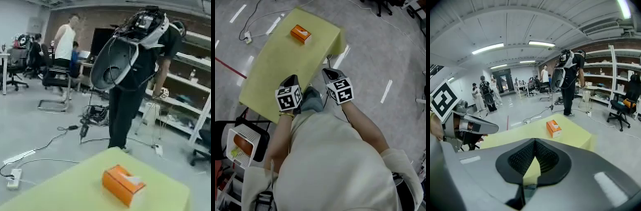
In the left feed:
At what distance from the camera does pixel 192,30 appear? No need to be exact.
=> ~2.9 m.
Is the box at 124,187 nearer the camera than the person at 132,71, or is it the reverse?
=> The box.
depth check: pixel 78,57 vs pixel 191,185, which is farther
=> Pixel 78,57.
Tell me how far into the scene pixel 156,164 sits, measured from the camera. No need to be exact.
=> ~1.4 m.
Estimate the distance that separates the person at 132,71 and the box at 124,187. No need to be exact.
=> ~1.0 m.
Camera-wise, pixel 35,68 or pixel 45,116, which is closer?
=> Pixel 45,116.
